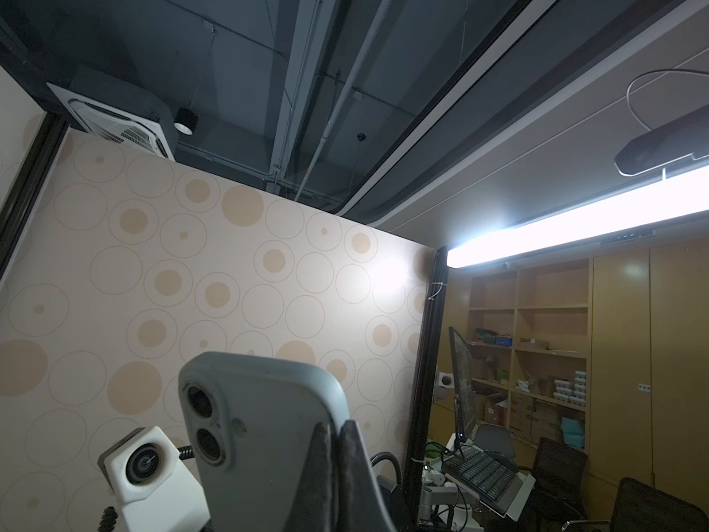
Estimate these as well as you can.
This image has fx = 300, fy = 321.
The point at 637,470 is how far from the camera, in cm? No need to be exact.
Roughly 249 cm.
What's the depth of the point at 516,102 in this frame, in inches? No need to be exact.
I'd say 85 in.
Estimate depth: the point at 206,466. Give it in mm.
Roughly 121 mm from the viewpoint.
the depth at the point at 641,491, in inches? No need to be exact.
Estimated at 81 in.
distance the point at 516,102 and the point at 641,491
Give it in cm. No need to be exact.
I'd say 255 cm.
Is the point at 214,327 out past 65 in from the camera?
no
